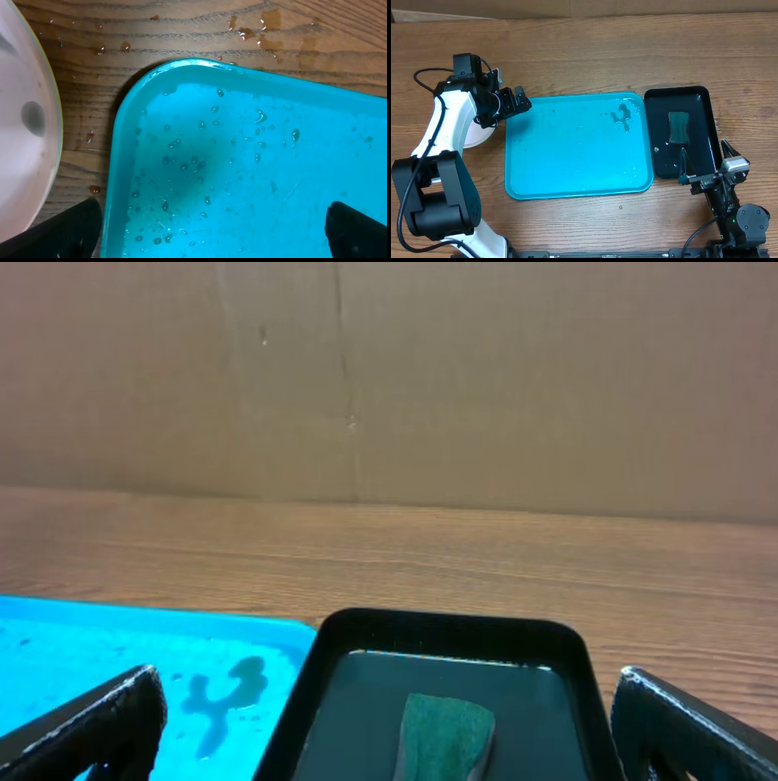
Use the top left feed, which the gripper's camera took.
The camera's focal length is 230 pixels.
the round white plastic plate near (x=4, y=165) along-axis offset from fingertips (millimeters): 31
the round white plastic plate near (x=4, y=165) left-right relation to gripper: left
